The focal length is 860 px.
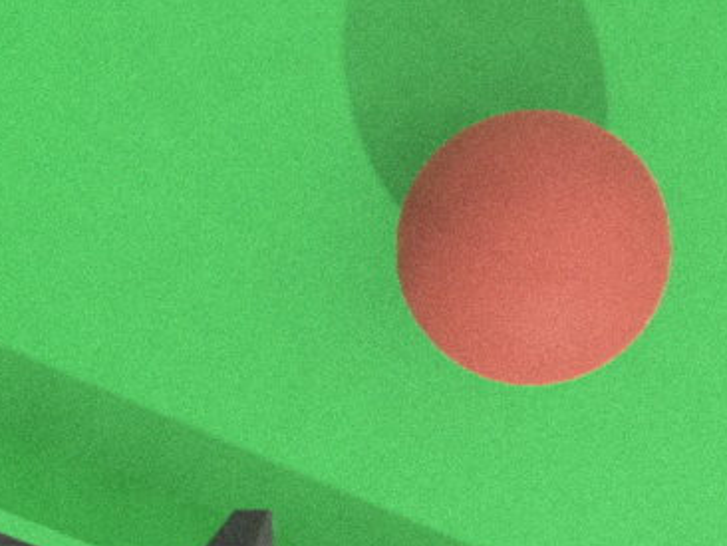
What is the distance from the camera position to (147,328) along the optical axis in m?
0.218

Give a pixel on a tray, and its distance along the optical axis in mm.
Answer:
[227,324], 217 mm

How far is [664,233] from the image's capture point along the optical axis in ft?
0.531

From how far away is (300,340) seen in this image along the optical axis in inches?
8.55

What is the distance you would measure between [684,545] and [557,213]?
0.130 metres

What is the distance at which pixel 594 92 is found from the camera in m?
0.196

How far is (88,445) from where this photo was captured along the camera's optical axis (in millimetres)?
229

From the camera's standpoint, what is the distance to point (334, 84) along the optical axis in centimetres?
19.9

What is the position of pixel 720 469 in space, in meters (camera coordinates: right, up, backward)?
(0.097, -0.053, -0.222)

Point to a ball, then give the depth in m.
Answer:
(533, 247), 0.150 m

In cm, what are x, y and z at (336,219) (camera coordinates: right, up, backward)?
(-0.6, 1.3, -20.8)

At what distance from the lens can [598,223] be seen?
15.1cm

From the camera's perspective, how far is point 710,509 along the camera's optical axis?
8.89 inches
